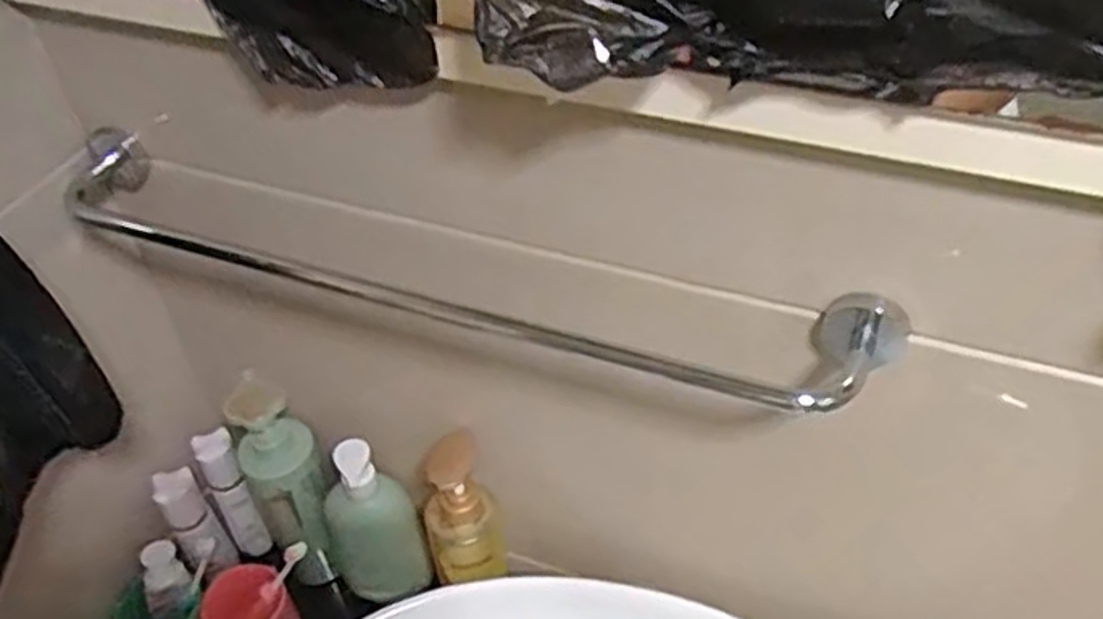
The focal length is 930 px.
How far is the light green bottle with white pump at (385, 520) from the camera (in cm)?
85.3
